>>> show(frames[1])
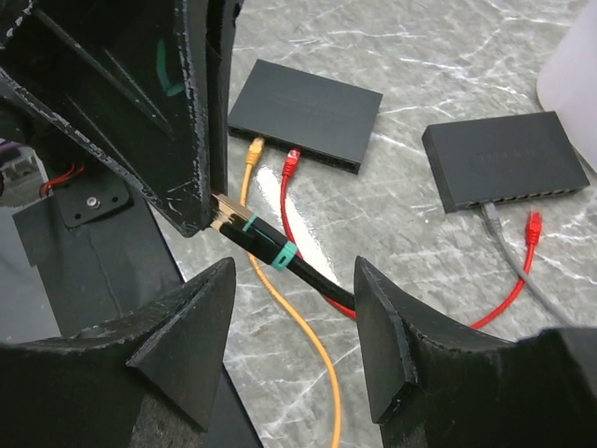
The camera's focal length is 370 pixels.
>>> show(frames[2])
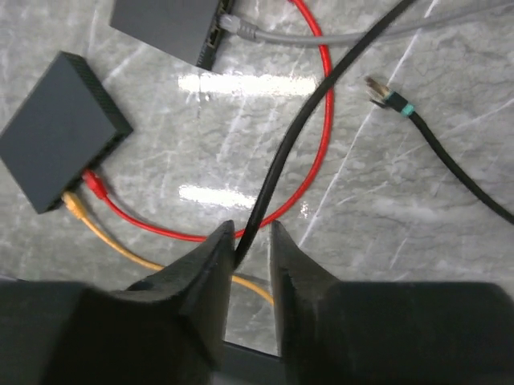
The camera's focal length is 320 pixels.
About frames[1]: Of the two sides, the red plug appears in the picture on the right.
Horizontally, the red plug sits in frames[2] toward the left.
